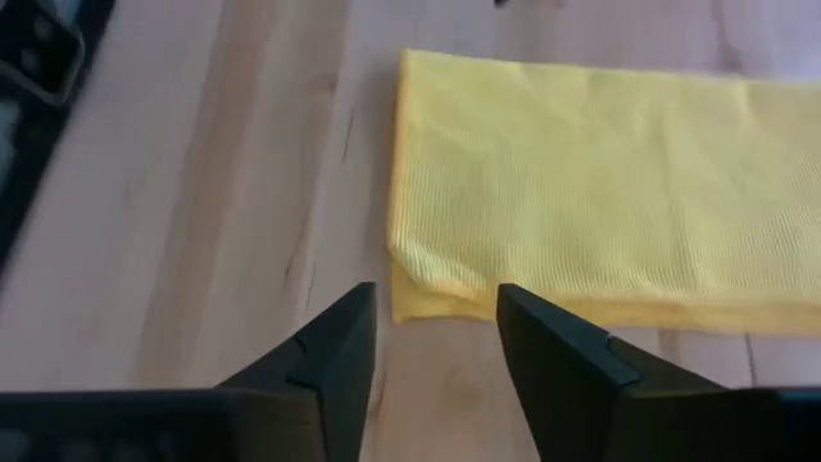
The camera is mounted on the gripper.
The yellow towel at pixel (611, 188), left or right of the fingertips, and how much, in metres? Right 0.099 m
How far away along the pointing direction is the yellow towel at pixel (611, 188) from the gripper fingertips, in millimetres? 123 mm
